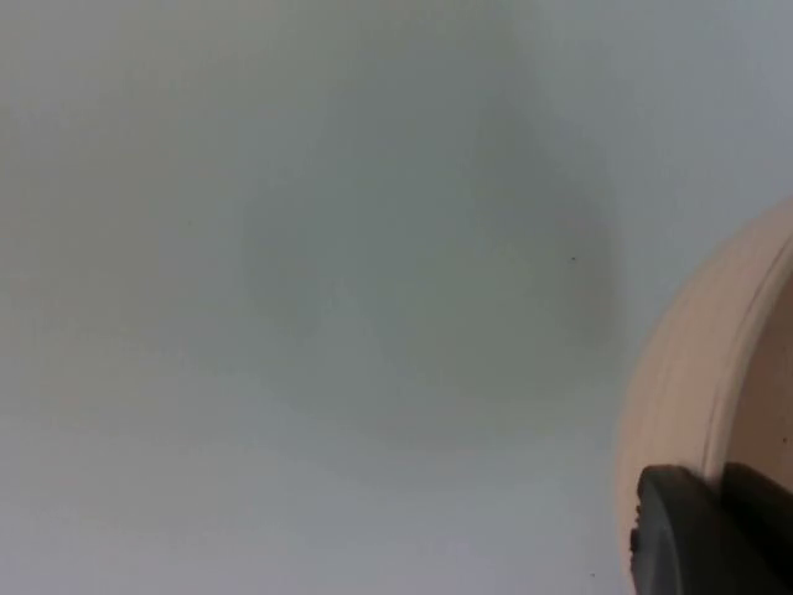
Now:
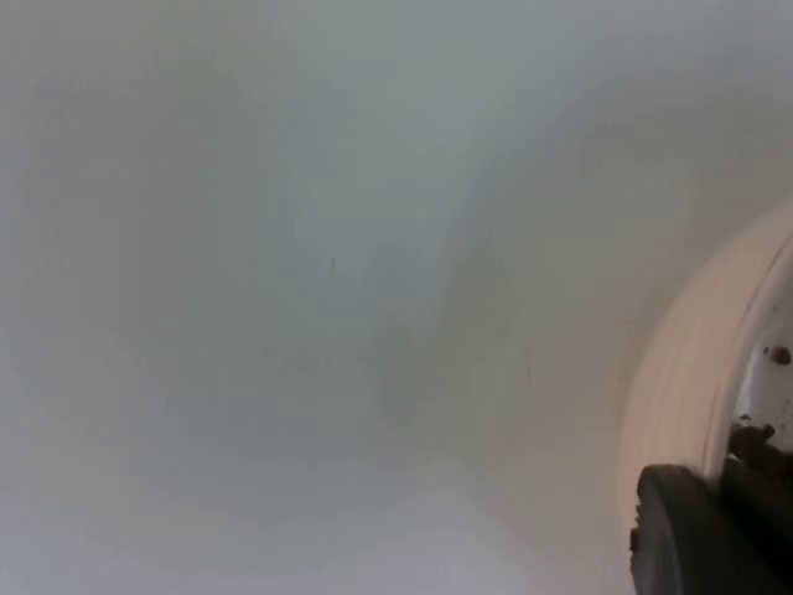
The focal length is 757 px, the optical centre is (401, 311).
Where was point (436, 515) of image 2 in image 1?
[271, 396]
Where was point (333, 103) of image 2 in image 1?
[188, 107]
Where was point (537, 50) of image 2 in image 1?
[334, 74]
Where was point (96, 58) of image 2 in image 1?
[12, 74]
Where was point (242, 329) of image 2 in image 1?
[124, 265]
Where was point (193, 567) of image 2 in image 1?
[92, 435]
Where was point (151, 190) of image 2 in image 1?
[54, 166]
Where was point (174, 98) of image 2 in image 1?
[70, 102]
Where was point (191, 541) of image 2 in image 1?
[89, 417]
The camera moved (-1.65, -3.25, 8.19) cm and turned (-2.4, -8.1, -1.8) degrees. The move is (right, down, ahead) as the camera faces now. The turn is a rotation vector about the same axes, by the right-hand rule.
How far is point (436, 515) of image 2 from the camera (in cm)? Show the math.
In image 1: (271, 396)
Lens distortion: small
Without the rotation = (271, 396) rotated by (2.4, 8.1, 1.8) degrees = (377, 361)
Shift in y = 361 - 515 = -154 px
Pixels from centre = 361 - 311 = 50 px
Depth = (focal length * move down - pixels from centre * move ahead) / shift = (757 * (-3.25) - 50 * 8.19) / (-154) = (-2460.25 - 409.5) / (-154) = -2869.75 / (-154) = 18.6 cm
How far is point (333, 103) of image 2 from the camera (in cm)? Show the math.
In image 1: (188, 107)
Lens distortion: small
Without the rotation = (188, 107) rotated by (2.4, 8.1, 1.8) degrees = (305, 74)
Shift in y = 74 - 103 = -29 px
Pixels from centre = 74 - 311 = -237 px
Depth = (focal length * move down - pixels from centre * move ahead) / shift = (757 * (-3.25) - (-237) * 8.19) / (-29) = (-2460.25 - (-1941.03)) / (-29) = -519.22 / (-29) = 17.9 cm
